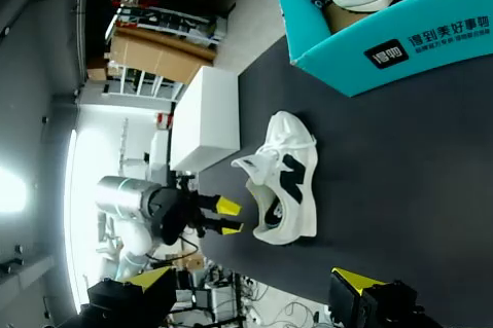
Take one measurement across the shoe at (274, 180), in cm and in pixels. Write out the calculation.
Real size ≈ 14.3 cm
Edges: (248, 189), (315, 168)
Size in pixels = √((315 - 248)² + (189 - 168)²) = 70 px
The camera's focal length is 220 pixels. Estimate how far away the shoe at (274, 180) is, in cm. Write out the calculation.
Distance from the camera = focal length × real size / size in pixels = 220 × 14.3 / 70 = 44.9 cm
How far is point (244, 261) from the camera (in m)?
0.665
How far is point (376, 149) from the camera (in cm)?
32.5
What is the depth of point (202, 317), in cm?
225.6
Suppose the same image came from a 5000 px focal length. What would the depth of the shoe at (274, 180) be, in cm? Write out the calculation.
Distance from the camera = focal length × real size / size in pixels = 5000 × 14.3 / 70 = 1021.4 cm
